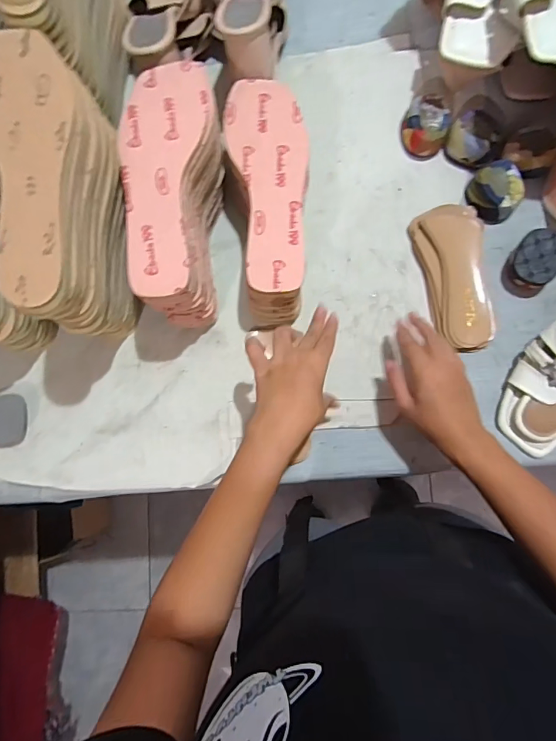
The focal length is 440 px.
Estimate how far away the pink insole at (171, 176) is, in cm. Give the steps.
Edge pixels: (168, 64), (168, 297)
Physical size ≈ 22.0 cm
Apparent size = 297 - 64 = 233 px
Depth = focal length · physical size / apparent size = 440 · 22.0 / 233 = 41.5 cm
